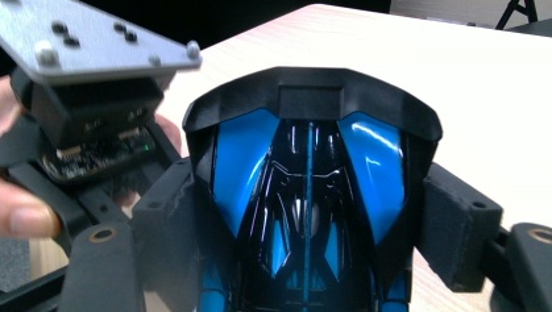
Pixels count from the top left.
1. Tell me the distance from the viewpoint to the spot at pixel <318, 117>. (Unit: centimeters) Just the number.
7.1
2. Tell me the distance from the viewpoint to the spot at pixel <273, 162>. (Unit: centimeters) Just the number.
7.2
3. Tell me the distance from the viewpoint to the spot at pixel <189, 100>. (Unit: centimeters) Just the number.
40.9
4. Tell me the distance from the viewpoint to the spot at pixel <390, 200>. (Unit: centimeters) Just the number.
7.1
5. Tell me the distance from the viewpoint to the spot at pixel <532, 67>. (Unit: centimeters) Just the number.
31.7
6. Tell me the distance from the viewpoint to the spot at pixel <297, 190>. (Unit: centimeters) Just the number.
7.2
